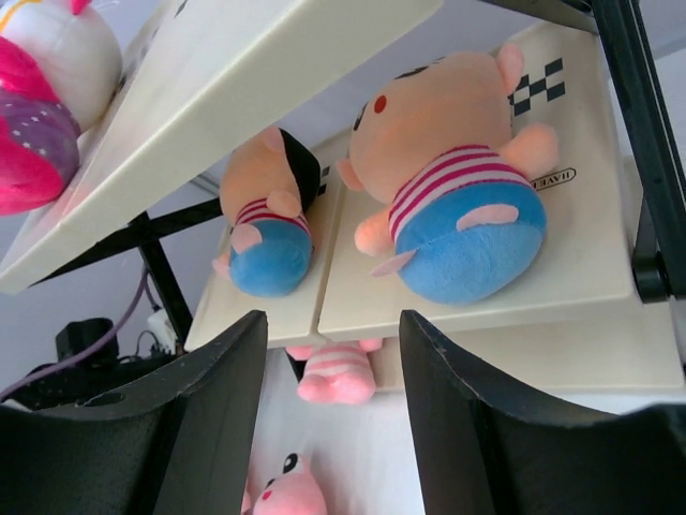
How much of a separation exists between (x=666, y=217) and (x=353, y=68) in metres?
0.17

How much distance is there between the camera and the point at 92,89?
328mm

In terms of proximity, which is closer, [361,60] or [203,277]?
[361,60]

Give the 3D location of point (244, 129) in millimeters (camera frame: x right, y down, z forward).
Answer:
(-33, -44, 140)

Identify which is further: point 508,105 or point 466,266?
point 508,105

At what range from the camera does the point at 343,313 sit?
1.122 feet

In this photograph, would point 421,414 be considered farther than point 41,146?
No

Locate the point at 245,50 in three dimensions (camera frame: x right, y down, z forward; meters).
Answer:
(-0.027, -0.058, 0.115)

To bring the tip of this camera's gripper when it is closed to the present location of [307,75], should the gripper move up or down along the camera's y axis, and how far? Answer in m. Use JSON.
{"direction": "up", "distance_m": 0.072}

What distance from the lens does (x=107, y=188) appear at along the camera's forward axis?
0.19m

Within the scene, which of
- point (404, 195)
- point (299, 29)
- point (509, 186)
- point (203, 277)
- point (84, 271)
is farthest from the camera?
point (203, 277)

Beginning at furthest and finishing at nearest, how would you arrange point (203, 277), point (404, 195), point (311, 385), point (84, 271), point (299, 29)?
1. point (203, 277)
2. point (84, 271)
3. point (311, 385)
4. point (404, 195)
5. point (299, 29)

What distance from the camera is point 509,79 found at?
260 millimetres

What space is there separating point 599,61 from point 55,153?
0.38 metres

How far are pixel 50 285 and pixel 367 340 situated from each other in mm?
545

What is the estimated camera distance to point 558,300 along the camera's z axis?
9.04 inches

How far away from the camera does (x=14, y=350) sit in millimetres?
645

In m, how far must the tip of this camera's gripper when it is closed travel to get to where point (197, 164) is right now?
0.08

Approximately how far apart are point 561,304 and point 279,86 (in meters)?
0.19

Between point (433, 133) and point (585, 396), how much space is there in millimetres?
318

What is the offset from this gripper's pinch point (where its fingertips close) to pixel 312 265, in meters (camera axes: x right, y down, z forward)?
(-0.025, -0.016, 0.250)

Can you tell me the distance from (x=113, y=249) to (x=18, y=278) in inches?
5.69

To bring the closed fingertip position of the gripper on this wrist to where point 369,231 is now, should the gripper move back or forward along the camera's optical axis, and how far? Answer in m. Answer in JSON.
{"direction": "forward", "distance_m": 0.123}

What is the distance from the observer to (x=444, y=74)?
253 millimetres

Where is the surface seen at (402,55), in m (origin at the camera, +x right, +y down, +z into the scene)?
(0.085, -0.292, 0.593)

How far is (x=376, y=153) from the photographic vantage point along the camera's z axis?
0.27 meters

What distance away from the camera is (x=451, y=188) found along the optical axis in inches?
8.93
